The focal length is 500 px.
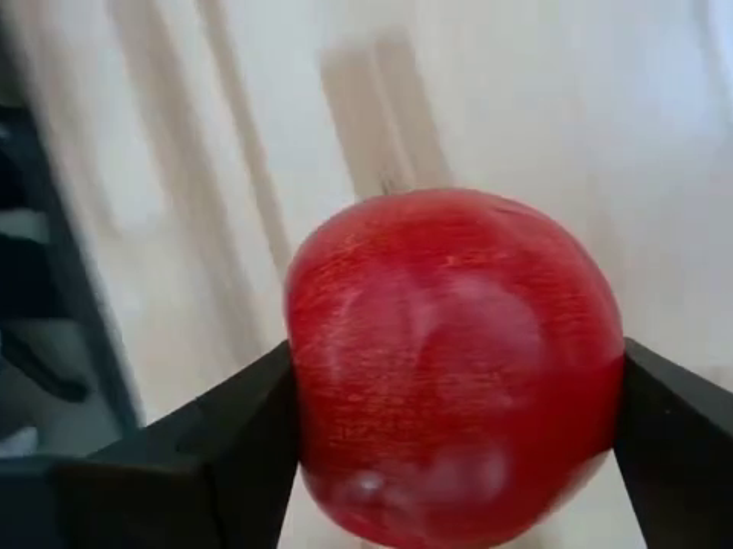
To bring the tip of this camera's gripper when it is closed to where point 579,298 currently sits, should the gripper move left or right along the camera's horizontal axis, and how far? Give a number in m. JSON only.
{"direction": "right", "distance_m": 0.020}

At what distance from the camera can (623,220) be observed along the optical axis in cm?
17.6

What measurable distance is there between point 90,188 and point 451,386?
0.24m

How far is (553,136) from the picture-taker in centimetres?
18.1

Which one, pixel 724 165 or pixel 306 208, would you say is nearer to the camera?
pixel 724 165

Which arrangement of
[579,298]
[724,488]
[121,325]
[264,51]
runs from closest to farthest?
[724,488]
[579,298]
[264,51]
[121,325]

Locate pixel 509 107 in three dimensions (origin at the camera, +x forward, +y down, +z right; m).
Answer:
(0.185, -0.063, 0.054)

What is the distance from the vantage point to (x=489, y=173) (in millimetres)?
190

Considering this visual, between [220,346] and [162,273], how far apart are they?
4.7cm

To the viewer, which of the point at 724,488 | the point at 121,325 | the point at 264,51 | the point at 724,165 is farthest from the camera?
the point at 121,325

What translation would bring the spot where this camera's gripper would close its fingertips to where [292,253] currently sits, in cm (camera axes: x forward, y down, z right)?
(11.5, -2.8, -4.9)

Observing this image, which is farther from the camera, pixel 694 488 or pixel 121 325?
pixel 121 325

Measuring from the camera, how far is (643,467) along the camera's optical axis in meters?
0.08

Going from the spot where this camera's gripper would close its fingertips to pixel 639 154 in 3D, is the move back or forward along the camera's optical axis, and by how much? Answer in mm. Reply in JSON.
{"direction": "forward", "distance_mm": 64}

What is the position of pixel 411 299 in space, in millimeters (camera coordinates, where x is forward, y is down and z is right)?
(81, 4, 7)

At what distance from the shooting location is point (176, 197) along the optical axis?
0.787 feet

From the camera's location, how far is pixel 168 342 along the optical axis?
253mm

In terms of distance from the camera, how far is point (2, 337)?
0.940 ft

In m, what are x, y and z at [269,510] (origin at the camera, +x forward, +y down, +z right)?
(0.083, 0.039, -0.016)

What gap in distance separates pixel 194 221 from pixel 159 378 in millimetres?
84

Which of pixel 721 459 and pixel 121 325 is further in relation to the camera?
pixel 121 325

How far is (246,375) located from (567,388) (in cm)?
5.4

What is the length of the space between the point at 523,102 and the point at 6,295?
0.929 ft

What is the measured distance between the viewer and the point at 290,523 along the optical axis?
0.24 m

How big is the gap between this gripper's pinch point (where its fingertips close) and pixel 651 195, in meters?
0.12

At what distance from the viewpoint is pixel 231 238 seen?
0.764 feet
